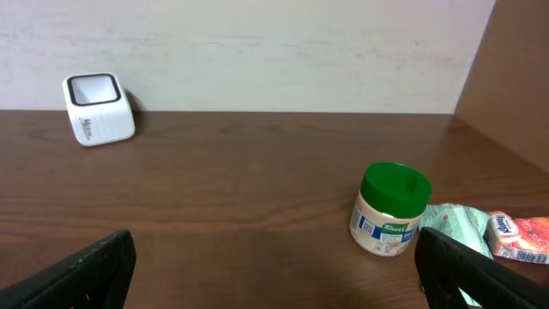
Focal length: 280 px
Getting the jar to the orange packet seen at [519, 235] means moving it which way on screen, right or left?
Right.
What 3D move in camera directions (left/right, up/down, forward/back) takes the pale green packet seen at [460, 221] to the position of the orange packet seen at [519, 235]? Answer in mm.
Right by 62 millimeters, down by 14 millimeters, back by 2 millimeters.
